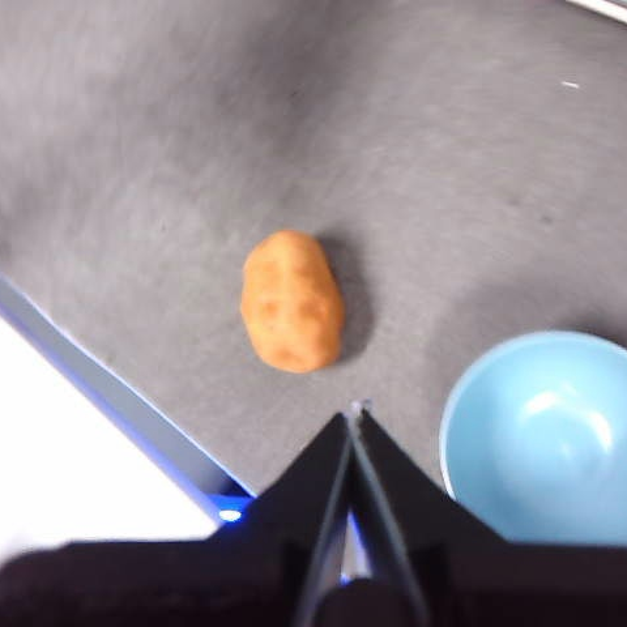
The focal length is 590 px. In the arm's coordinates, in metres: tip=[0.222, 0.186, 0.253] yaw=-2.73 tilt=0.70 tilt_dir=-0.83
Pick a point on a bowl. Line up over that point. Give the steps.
Bowl: at (570, 440)
Going straight down, the gripper lands at: (448, 461)
Gap right in the image ≈ 0.065 m
Gap up in the image ≈ 0.014 m
Image right, in the arm's axes = (cos(yaw), sin(yaw)) = (cos(-2.73), sin(-2.73)) = (-0.916, -0.400)
Image up, in the arm's axes = (-sin(yaw), cos(yaw)) = (0.400, -0.916)
Move = gap right × image right + gap up × image up = 0.065 × (-0.916, -0.400) + 0.014 × (0.400, -0.916) = (-0.054, -0.039) m
Target = tip + move = (0.222, 0.186) + (-0.054, -0.039) = (0.168, 0.147) m
Length of the move = √((-0.054)² + (-0.039)²) = 0.067 m
Lined up before moving (within 0.02 m)? 0.067 ≥ 0.02, so no
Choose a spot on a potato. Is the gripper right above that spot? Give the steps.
Potato: at (293, 302)
Going straight down, the gripper lands at: (448, 461)
Gap right in the image ≈ -0.092 m
Gap up in the image ≈ 0.095 m
Image right, in the arm's axes = (cos(yaw), sin(yaw)) = (cos(-2.73), sin(-2.73)) = (-0.916, -0.400)
Image up, in the arm's axes = (-sin(yaw), cos(yaw)) = (0.400, -0.916)
Move = gap right × image right + gap up × image up = -0.092 × (-0.916, -0.400) + 0.095 × (0.400, -0.916) = (0.122, -0.050) m
Target = tip + move = (0.222, 0.186) + (0.122, -0.050) = (0.344, 0.136) m
Length of the move = √(0.122² + (-0.050)²) = 0.132 m
Lined up (within 0.02 m)? 0.132 ≥ 0.02, so no
